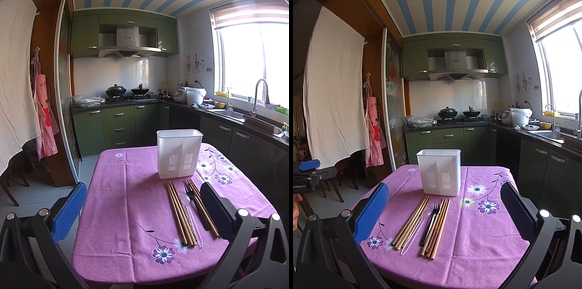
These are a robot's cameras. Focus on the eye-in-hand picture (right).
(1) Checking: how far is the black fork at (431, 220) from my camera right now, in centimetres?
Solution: Around 35.1 cm.
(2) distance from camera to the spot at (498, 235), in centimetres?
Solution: Around 26.6 cm.
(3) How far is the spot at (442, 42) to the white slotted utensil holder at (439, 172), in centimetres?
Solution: Around 225.1 cm.
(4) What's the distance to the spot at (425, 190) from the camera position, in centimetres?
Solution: Around 49.7 cm.
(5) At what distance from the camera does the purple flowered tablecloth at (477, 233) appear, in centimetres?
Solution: Around 28.9 cm.
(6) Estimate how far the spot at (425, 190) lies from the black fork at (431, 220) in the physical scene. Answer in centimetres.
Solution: Around 15.4 cm.
